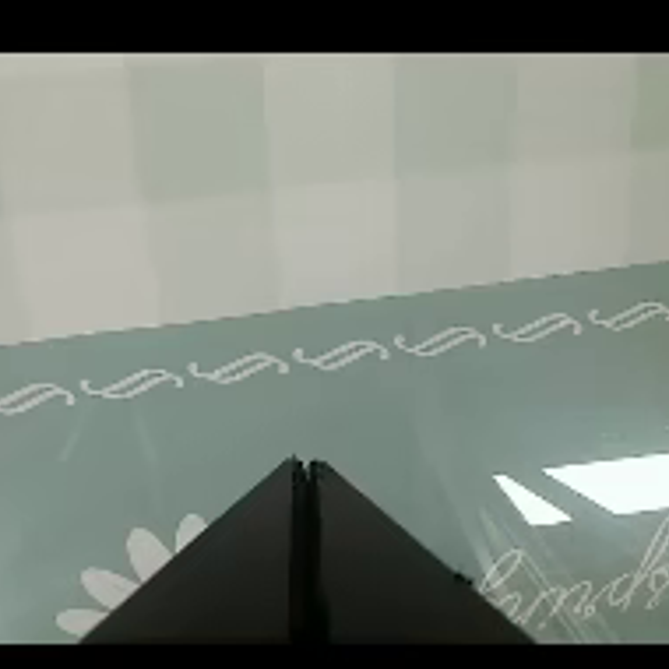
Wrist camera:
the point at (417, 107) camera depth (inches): 10.4
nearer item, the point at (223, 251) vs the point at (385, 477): point at (223, 251)
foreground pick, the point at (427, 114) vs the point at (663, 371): point at (427, 114)
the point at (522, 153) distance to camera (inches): 10.8
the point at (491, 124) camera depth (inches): 10.6
